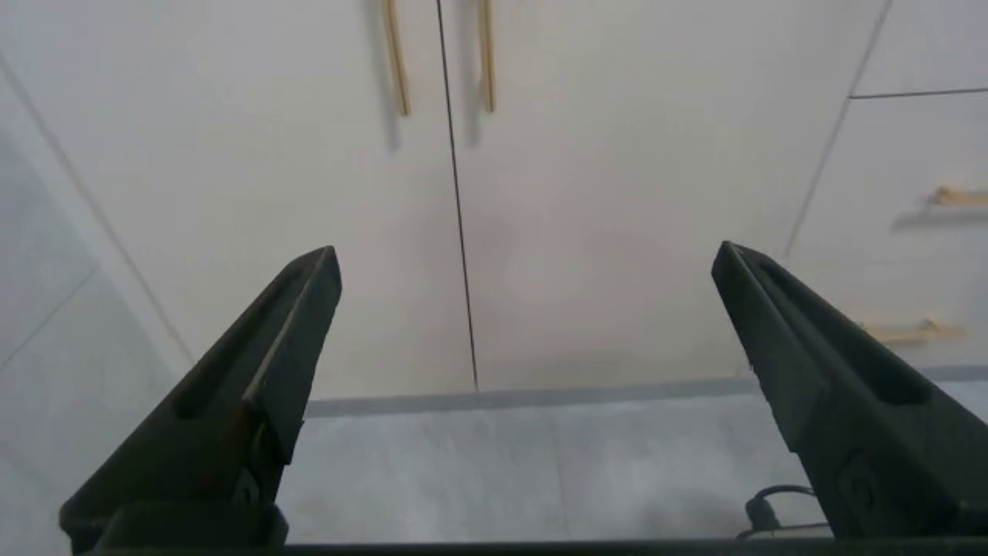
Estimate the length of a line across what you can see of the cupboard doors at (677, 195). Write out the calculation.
Real size ~ 40.2 cm
Endpoints: (462, 195), (803, 195)
Size in the image = 803 - 462 = 341 px
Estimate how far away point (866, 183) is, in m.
0.587
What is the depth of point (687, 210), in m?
0.590
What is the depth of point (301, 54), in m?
0.449
